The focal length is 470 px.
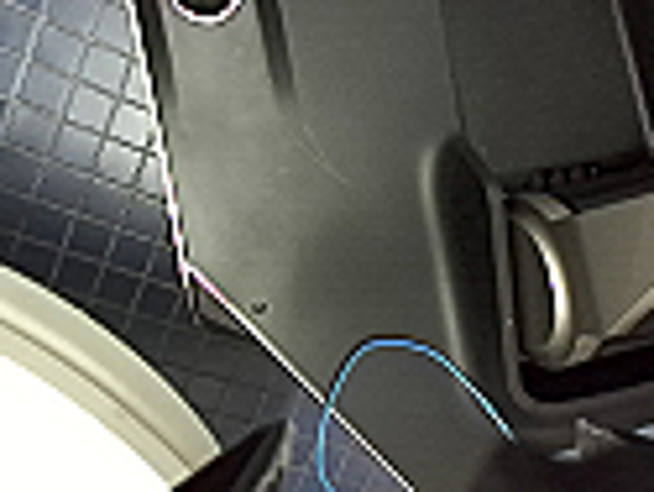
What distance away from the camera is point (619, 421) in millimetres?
383

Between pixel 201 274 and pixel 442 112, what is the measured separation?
220 mm

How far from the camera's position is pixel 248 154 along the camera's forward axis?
348 mm

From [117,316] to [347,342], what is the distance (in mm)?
416

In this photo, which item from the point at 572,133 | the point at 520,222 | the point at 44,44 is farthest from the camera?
the point at 44,44

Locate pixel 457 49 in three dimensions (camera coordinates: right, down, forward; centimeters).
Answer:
(11.4, -17.0, 40.2)

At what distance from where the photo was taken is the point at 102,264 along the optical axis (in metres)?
0.634

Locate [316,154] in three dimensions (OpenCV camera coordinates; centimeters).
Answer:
(-0.7, -6.8, 35.3)

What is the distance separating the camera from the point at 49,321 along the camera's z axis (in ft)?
0.758

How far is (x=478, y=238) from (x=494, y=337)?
0.251 ft

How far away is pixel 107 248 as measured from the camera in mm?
633

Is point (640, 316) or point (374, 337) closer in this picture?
point (640, 316)

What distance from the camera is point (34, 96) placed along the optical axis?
59.7 cm

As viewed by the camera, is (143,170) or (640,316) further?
(143,170)

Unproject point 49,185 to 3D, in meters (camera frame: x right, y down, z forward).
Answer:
(-0.350, -0.076, 0.613)

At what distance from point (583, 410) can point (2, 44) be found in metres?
0.735

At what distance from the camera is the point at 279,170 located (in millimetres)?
350

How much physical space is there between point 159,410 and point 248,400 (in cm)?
45.6

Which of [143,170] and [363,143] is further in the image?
[143,170]

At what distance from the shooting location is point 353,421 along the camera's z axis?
357 mm

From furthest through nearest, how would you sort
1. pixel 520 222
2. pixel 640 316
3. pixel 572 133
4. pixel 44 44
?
pixel 44 44 > pixel 572 133 > pixel 520 222 > pixel 640 316

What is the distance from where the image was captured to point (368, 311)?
35.6 centimetres

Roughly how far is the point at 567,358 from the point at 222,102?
0.983 feet
